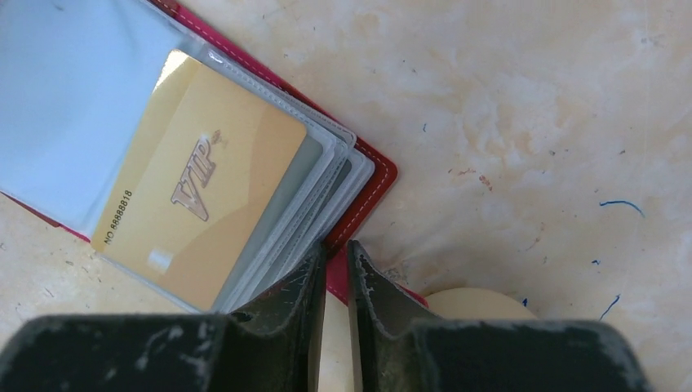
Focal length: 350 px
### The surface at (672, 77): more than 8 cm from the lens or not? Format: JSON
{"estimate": true}

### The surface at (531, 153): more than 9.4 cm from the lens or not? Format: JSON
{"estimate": true}

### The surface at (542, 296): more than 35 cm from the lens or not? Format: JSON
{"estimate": false}

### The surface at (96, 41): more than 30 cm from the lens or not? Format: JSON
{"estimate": false}

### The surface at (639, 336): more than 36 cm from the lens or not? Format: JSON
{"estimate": false}

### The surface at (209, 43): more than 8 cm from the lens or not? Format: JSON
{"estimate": true}

